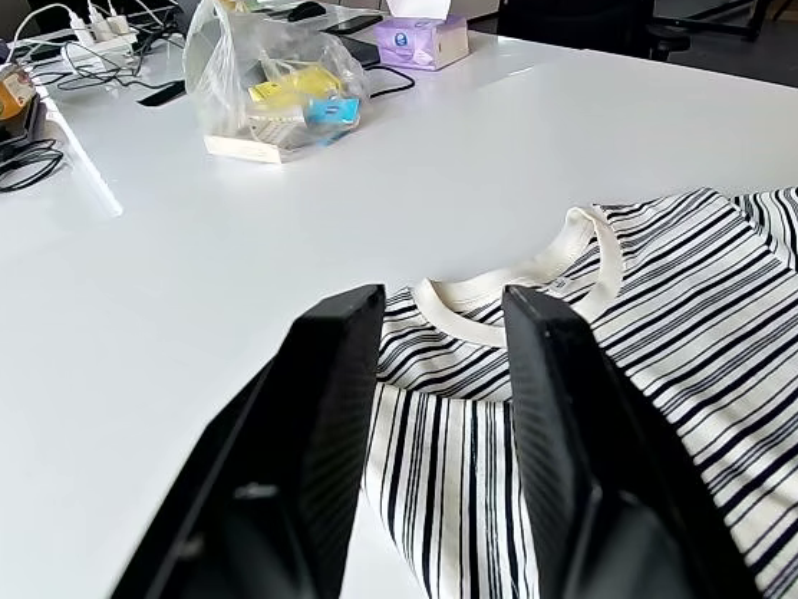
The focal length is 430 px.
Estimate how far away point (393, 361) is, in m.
0.251
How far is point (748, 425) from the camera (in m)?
0.209
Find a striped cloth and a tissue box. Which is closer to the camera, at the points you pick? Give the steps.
Striped cloth: pixel (777, 369), depth ~ 23.2 cm
Tissue box: pixel (411, 42), depth ~ 68.7 cm
Comparison: 23.2 < 68.7
Closer to the camera: striped cloth
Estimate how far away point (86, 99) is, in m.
0.733
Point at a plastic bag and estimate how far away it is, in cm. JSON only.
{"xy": [279, 82], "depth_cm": 49.8}
